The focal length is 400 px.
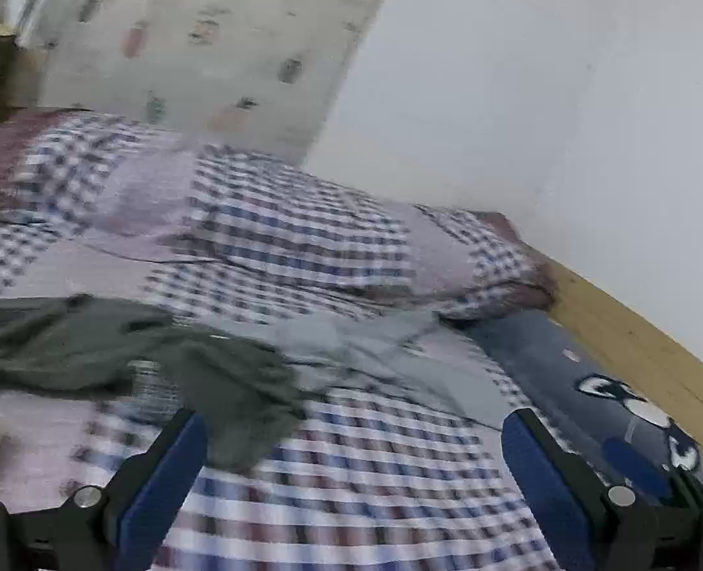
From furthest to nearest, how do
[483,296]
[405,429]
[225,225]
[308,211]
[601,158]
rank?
[601,158]
[483,296]
[308,211]
[225,225]
[405,429]

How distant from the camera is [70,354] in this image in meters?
0.400

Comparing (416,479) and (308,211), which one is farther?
(308,211)

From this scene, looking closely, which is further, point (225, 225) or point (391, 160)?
point (391, 160)

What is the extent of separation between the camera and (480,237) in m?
1.330

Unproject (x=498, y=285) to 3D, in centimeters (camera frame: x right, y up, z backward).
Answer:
(49.2, 0.3, -127.0)

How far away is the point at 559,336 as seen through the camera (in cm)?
121.7

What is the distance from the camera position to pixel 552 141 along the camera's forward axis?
1.657m

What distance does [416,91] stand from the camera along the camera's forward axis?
4.606 feet

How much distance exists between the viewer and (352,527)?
414 mm

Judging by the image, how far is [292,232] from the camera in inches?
39.57

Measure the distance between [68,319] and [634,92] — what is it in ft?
6.823

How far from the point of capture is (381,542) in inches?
16.10

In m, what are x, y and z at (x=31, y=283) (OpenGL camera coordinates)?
(-0.562, 0.010, -0.534)

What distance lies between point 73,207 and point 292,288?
0.592m

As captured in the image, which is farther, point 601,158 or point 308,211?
point 601,158

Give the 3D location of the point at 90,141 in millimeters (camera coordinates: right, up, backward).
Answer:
(-649, 367, -796)

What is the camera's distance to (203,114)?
122.7 centimetres

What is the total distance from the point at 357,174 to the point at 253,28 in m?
0.683

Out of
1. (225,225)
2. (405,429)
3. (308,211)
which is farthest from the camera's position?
(308,211)

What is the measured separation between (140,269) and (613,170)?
1.749 metres

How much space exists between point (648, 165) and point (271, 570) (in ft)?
5.733

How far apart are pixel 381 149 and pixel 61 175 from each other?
1118 millimetres
